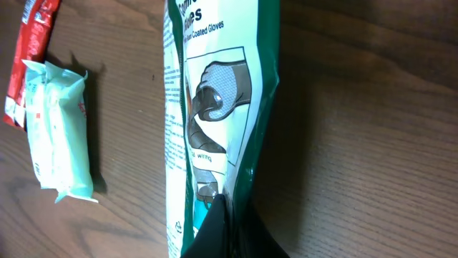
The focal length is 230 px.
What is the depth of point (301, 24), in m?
0.147
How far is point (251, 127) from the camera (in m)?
0.084
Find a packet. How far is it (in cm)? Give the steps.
Location: (54, 85)
Edge pixels: (54, 65), (64, 196)
Size in pixels = √((64 - 54)² + (196 - 65)²) = 131 px
Real size ≈ 11.9 cm
Distance from the camera = focal length × real size / size in pixels = 230 × 11.9 / 131 = 20.9 cm
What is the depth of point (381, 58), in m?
0.134
